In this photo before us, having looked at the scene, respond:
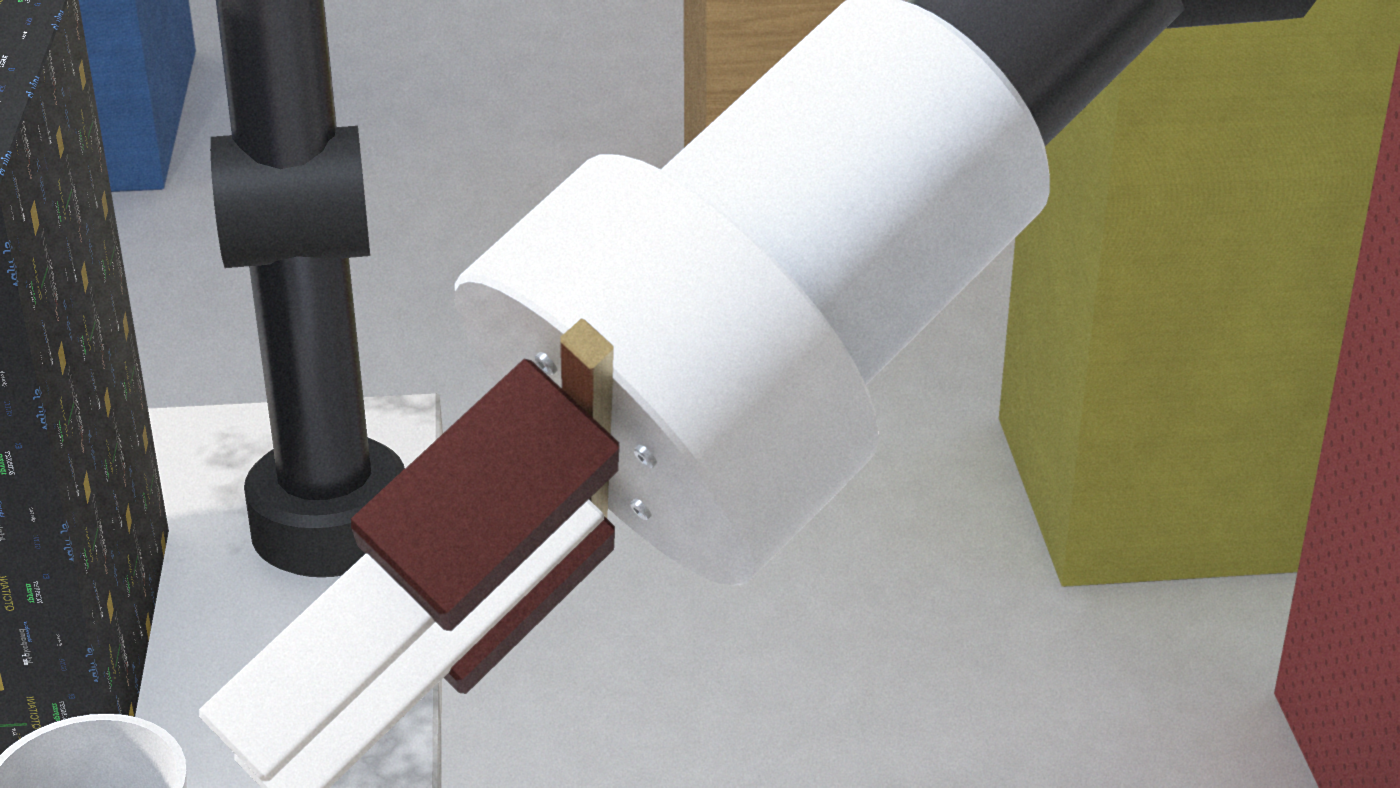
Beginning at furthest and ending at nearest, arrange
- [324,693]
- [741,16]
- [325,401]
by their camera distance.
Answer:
[741,16], [325,401], [324,693]

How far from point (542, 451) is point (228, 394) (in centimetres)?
224.6

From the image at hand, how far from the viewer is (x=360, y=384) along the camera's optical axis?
37.70 inches

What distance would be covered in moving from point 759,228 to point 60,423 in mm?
450

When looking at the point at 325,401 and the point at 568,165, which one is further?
the point at 568,165

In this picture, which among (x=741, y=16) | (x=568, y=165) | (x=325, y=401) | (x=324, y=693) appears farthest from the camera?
(x=568, y=165)

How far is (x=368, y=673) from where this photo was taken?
1.267 ft

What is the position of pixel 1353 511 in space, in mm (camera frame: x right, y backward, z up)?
(571, -1893, -103)

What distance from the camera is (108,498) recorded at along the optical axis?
86.8cm

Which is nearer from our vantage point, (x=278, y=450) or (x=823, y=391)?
(x=823, y=391)

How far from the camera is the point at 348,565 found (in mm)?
974

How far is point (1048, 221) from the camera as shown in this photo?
2.235 m

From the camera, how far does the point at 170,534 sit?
1.006 metres

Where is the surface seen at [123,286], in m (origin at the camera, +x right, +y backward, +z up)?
(-0.246, -0.925, 0.046)

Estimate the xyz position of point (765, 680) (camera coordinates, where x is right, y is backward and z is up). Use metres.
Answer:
(0.065, -2.145, -0.284)

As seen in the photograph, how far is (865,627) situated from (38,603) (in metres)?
1.477

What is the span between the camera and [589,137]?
3131mm

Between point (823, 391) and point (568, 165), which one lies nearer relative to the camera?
point (823, 391)

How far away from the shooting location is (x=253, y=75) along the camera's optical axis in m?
0.868

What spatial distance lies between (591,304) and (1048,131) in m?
0.115

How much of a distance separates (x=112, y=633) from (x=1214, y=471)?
1.535 m

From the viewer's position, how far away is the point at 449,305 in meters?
2.742

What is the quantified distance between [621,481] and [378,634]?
70mm
